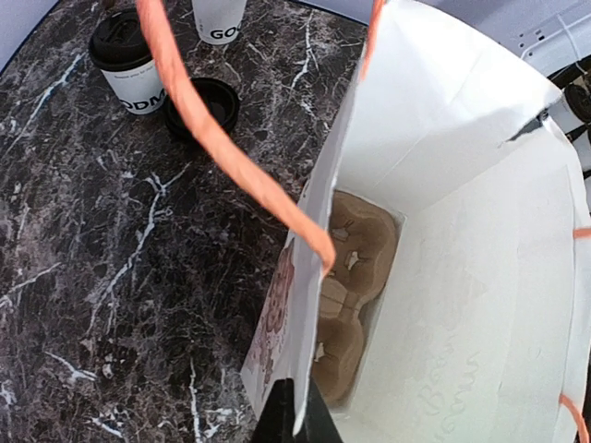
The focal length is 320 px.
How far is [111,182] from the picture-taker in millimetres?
332

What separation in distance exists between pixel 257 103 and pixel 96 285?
29.6 cm

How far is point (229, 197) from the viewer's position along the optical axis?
0.35 m

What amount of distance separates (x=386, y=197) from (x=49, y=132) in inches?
16.75

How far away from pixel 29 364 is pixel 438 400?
41.7cm

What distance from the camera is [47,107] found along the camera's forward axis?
0.34 metres

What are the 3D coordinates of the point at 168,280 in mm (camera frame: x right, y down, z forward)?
(-127, 61, 319)

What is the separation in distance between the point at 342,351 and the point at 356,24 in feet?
1.69

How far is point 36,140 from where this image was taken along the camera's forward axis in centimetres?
32.3

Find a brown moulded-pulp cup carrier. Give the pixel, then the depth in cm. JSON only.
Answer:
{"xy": [355, 287], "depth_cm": 29.9}

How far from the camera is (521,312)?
0.499 feet

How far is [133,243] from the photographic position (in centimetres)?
32.1

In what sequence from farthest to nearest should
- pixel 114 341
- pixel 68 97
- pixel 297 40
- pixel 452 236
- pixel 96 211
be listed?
pixel 297 40 > pixel 68 97 > pixel 96 211 > pixel 114 341 > pixel 452 236

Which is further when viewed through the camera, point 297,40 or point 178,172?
point 297,40

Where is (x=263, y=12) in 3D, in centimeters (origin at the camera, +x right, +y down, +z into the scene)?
(-4.0, -34.6, 44.2)

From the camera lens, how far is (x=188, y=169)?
354 mm

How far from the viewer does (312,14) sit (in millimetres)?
461

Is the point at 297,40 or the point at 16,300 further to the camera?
the point at 297,40
